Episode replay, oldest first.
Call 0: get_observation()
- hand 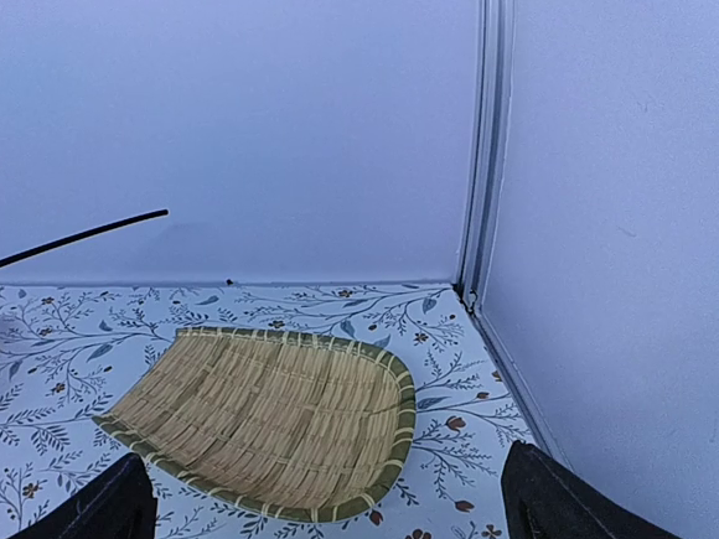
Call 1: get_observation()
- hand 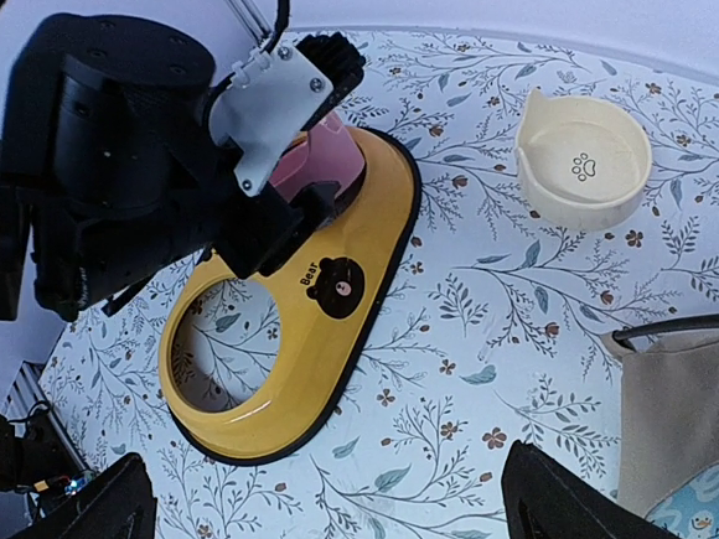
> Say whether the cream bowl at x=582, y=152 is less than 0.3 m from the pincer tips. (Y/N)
N
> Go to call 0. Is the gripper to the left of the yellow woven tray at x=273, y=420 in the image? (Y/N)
N
